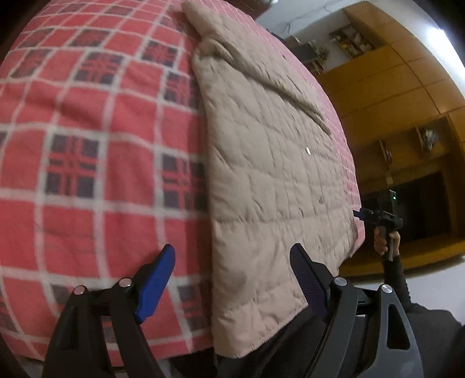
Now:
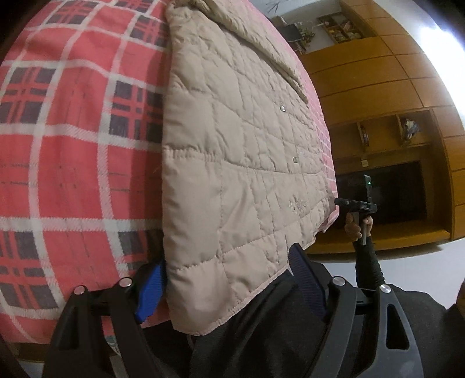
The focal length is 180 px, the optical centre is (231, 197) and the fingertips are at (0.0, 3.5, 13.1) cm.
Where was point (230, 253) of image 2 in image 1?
[263, 295]
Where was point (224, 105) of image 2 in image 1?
[258, 170]
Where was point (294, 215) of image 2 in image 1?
[319, 254]
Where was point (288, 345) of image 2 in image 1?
[302, 365]
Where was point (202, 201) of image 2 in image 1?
[244, 262]
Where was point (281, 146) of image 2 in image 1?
[308, 192]
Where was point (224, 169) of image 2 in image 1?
[260, 231]
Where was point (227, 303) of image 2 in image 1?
[258, 334]
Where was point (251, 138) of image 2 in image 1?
[281, 193]
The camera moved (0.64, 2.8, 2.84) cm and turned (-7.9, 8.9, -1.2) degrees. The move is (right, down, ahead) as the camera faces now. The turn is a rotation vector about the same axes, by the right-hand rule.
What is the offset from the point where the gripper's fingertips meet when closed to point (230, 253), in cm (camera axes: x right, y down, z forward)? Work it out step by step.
In image 1: (263, 295)
Lens distortion: too large to triangulate
Depth by eye ~ 13.0 cm
Right of the camera = (x - centre x) * depth / focal length = (230 - 231) * 13.0 / 180 = -0.1 cm
Down from the camera = (y - centre y) * depth / focal length = (253 - 197) * 13.0 / 180 = 4.0 cm
Offset = (right, down, depth) - fingertips = (-0.1, 4.0, 13.0) - (0.0, 3.5, 13.1) = (-0.1, 0.5, -0.1) cm
If I closed now, would that point be between the fingertips? yes
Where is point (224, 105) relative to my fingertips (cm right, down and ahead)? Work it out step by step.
In image 1: (258, 170)
Lens distortion: too large to triangulate
Depth by eye ~ 13.5 cm
Right of the camera ~ -0.6 cm
Down from the camera ~ -7.7 cm
Offset = (right, down, depth) - fingertips = (-0.6, -7.7, 13.5) - (0.0, 3.5, 13.1) = (-0.6, -11.2, 0.4) cm
If I closed now, would that point be between the fingertips? no
